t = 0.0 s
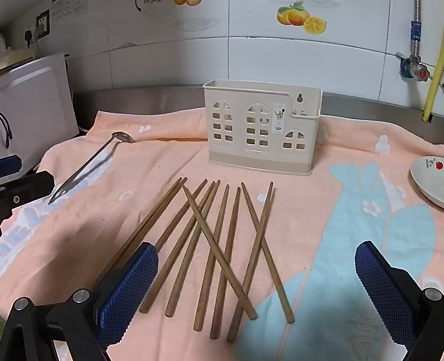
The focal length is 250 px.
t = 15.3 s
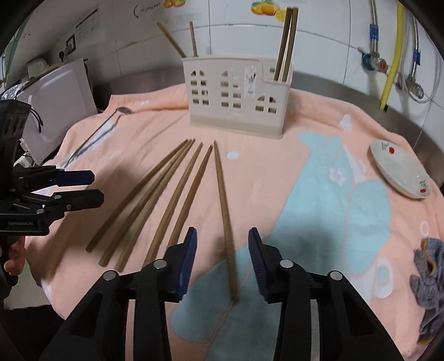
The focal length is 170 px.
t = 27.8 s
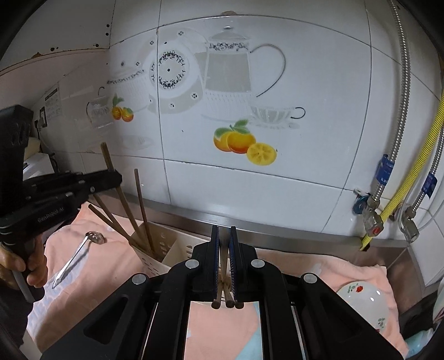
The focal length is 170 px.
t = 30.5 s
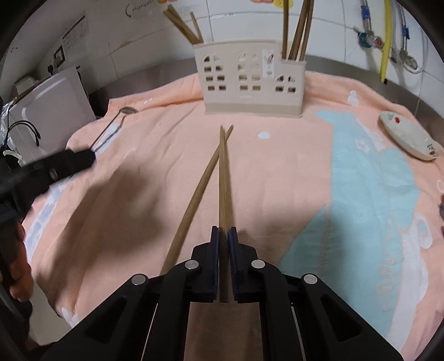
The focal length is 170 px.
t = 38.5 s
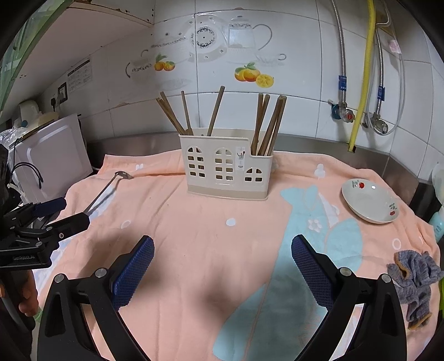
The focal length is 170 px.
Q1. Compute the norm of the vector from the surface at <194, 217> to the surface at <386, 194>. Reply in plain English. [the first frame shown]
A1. Measured point to point, the surface at <194, 217> and the surface at <386, 194> are 31.6 cm apart.

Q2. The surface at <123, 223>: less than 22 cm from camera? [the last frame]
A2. no

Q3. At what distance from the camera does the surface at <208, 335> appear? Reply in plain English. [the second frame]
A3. The z-distance from the camera to the surface at <208, 335> is 9.7 cm.

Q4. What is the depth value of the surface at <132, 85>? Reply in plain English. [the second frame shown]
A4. The range from the camera to the surface at <132, 85> is 42.7 cm.

